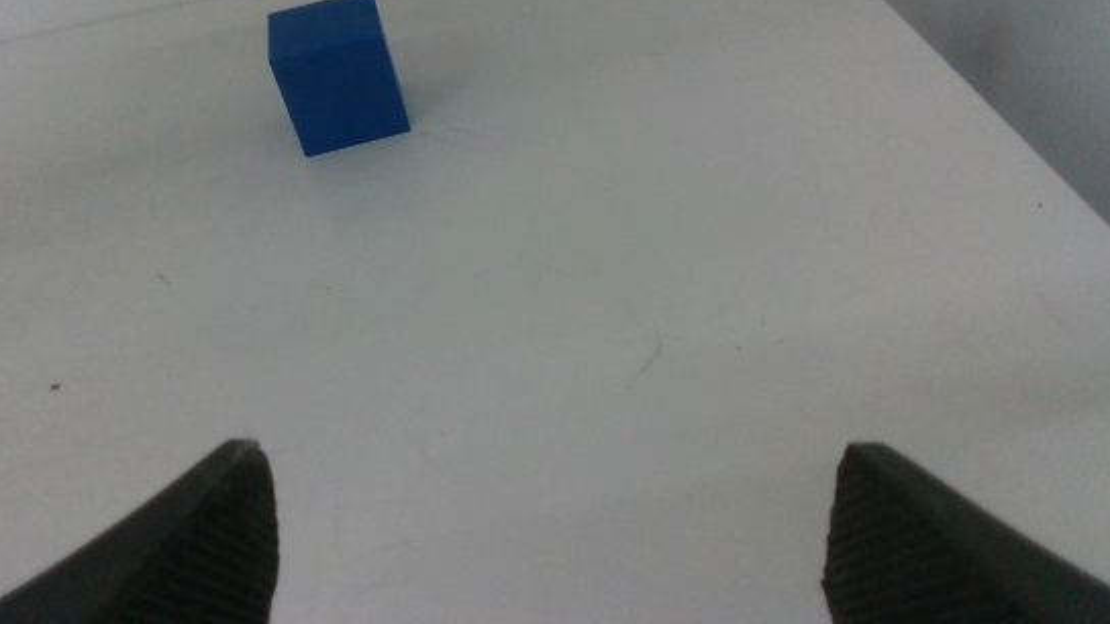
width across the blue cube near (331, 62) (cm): 5.1
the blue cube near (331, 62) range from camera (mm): 408
